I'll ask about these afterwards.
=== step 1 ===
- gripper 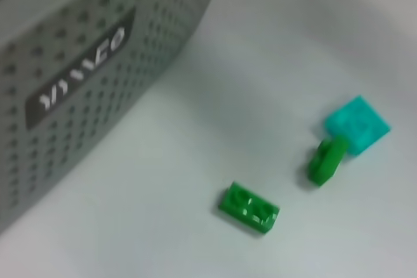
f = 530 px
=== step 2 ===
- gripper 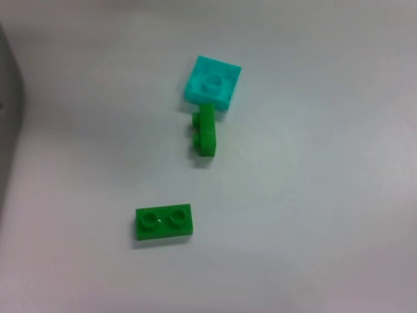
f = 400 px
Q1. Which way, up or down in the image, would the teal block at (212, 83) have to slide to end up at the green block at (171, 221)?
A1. down

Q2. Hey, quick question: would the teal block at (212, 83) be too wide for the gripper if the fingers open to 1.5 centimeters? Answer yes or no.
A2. yes

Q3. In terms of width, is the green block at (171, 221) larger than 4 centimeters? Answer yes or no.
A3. no

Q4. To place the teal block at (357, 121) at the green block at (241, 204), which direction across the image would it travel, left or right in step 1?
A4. left

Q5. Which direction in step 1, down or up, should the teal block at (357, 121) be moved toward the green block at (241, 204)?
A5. down

